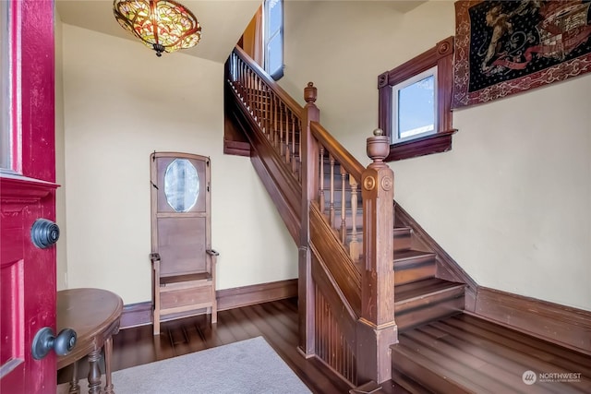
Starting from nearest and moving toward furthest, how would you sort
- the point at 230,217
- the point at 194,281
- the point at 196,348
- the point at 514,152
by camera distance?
the point at 514,152, the point at 196,348, the point at 194,281, the point at 230,217

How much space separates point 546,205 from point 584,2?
1.16 m

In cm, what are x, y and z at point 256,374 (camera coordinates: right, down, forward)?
(-28, 127, 197)

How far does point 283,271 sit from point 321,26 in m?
3.29

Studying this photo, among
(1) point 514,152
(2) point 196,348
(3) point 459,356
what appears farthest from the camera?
(2) point 196,348

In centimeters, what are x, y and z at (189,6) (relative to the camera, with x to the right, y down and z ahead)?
(-84, -150, 218)

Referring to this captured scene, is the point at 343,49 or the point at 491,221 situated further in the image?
the point at 343,49

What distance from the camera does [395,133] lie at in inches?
108

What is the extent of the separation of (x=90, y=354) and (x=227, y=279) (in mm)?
2071

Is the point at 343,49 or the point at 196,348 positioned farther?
the point at 343,49

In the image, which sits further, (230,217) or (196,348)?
(230,217)

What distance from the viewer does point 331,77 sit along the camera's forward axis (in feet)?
11.7

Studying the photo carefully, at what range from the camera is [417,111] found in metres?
2.61

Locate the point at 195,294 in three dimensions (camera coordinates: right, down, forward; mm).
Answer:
(-1011, 987, 2789)

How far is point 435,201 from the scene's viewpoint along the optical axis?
7.82 feet

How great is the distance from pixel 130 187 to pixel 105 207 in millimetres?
283

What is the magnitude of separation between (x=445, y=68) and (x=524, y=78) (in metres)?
0.62

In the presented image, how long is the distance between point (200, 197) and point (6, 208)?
2.64m

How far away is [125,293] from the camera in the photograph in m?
2.76

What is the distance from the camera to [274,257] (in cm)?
356

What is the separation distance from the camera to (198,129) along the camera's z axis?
3146 mm

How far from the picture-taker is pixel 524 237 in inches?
72.6

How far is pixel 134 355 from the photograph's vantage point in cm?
225
